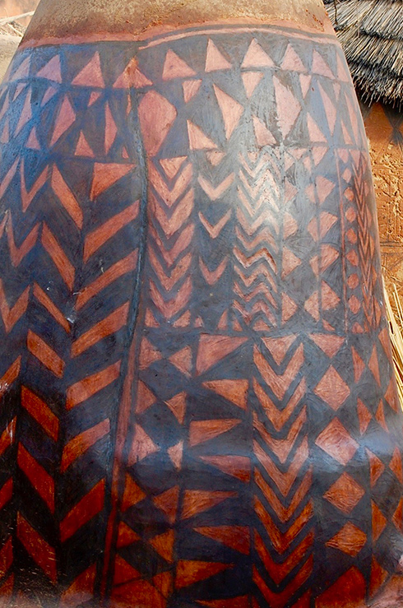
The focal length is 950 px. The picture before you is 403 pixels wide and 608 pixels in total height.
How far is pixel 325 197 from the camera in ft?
13.3

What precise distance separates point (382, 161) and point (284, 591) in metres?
4.30

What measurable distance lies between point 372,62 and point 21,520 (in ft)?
15.4

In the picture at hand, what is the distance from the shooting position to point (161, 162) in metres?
3.91

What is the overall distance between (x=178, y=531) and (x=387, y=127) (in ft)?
14.7

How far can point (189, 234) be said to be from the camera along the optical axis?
3862 mm

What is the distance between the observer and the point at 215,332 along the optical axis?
3.83 meters

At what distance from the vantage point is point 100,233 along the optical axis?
12.8 feet

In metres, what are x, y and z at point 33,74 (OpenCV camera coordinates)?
(-0.74, -1.02, 4.18)

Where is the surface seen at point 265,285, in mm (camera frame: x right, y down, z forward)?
(258, -77, 3881)

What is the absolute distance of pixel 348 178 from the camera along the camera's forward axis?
13.7 ft

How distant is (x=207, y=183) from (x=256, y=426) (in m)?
1.00

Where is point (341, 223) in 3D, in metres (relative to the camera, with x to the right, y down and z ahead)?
(0.60, -0.35, 4.10)

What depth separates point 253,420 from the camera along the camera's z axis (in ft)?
12.5

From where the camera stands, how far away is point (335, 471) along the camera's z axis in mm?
3882

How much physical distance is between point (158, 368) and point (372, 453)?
3.21 feet

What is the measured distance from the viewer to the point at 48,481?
12.6 feet

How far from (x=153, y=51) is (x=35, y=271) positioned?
3.45ft
